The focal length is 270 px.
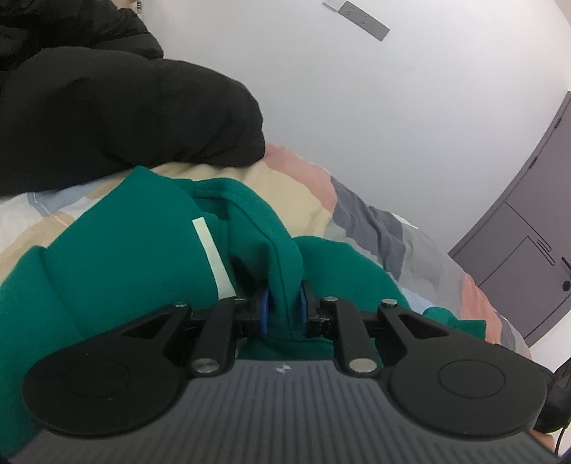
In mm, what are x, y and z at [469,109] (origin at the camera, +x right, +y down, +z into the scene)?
(1033, -665, 1126)

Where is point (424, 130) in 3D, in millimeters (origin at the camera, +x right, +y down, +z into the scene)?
(754, -525, 1239)

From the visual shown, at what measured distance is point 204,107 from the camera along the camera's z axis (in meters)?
0.254

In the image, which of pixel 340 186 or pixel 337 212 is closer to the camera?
pixel 337 212

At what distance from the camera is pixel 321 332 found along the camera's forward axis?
97 millimetres

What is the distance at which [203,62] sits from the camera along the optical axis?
111.6cm

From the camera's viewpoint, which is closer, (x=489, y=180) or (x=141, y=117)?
(x=141, y=117)

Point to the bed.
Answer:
(375, 221)

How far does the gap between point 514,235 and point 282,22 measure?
1741 mm

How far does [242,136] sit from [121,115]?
0.506ft

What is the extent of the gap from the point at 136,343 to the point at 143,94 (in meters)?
0.221

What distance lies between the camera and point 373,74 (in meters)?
1.116

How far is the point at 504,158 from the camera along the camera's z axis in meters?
1.226

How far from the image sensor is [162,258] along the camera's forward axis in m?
0.117

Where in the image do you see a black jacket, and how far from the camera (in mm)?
(118, 104), 174 mm

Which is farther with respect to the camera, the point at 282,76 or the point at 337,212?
the point at 282,76

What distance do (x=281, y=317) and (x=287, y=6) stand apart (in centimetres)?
138.2

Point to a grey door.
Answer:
(527, 228)

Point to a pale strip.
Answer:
(213,260)

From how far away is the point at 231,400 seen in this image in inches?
1.95

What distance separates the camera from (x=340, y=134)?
1302 mm
